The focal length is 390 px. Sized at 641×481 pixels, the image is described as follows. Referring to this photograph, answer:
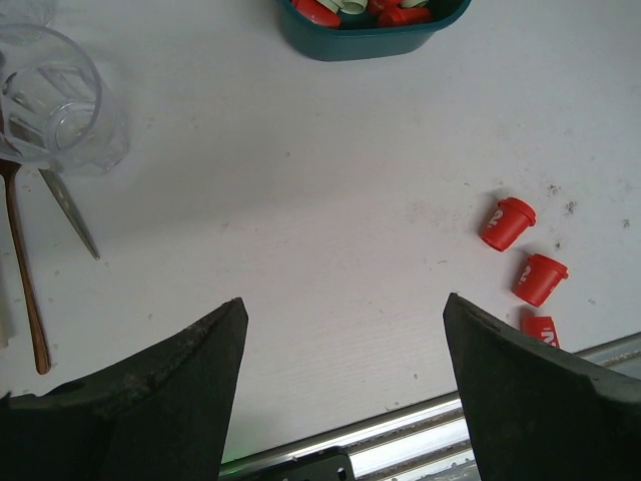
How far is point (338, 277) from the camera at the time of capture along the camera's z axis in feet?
1.136

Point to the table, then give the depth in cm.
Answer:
(301,180), 34.5 cm

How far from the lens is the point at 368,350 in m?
0.348

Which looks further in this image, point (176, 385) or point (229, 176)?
point (229, 176)

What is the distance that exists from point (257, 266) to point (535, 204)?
0.272m

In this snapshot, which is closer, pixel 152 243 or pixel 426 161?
pixel 152 243

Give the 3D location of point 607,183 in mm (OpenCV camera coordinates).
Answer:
(289, -59, 392)

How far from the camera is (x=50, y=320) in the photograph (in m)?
0.308

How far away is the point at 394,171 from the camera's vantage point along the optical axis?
0.359 meters

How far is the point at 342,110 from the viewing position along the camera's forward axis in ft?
1.161

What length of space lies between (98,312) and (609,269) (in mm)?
474

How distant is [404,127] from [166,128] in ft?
0.689

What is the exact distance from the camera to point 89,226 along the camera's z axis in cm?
31.6

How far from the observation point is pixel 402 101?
36.3cm

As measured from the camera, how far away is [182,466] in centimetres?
8.8

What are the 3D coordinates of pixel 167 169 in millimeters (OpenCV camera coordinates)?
(-129, -61, 328)

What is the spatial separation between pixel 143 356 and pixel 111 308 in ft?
0.861

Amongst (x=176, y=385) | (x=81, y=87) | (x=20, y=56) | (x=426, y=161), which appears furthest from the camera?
(x=426, y=161)
